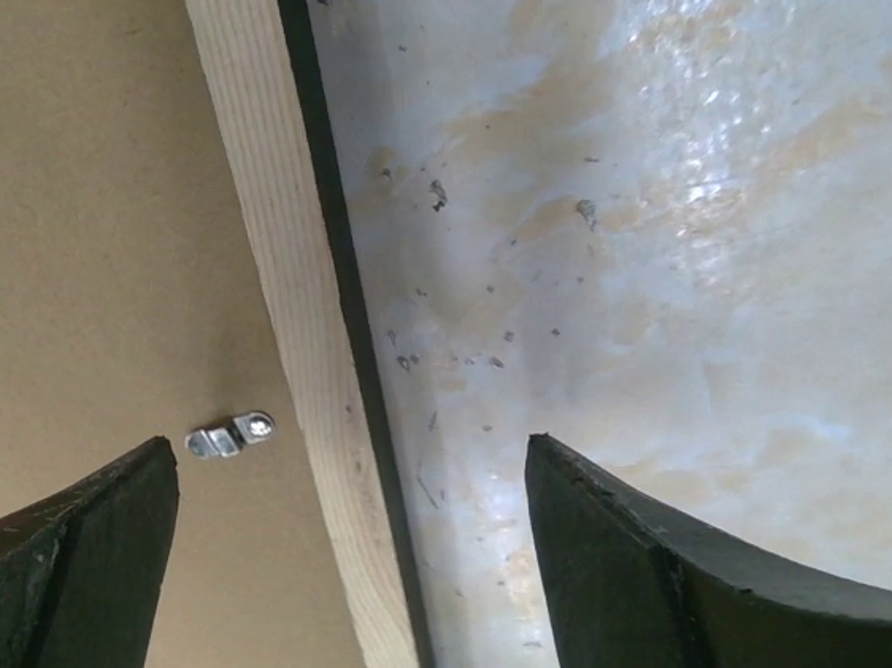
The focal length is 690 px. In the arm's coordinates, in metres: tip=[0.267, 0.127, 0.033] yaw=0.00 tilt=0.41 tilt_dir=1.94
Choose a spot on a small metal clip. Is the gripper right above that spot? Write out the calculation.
Small metal clip: pixel (218, 440)
Spot straight below the gripper: (360, 418)
Error right in the picture: about -0.036 m
Error up in the picture: about -0.012 m
Picture right, in the arm's axes = (cos(yaw), sin(yaw)) = (cos(0.00), sin(0.00)) = (1.000, 0.000)
Picture up, in the arm's axes = (-sin(yaw), cos(yaw)) = (0.000, 1.000)
Move = error right * picture right + error up * picture up = -0.036 * (1.000, 0.000) + (-0.012) * (0.000, 1.000) = (-0.036, -0.012) m
New position = tip + move = (0.267, 0.127) + (-0.036, -0.012) = (0.231, 0.115) m
Distance to move = sqrt((-0.036)^2 + (-0.012)^2) = 0.038 m
Lined up (within 0.02 m)? 0.038 >= 0.02, so no
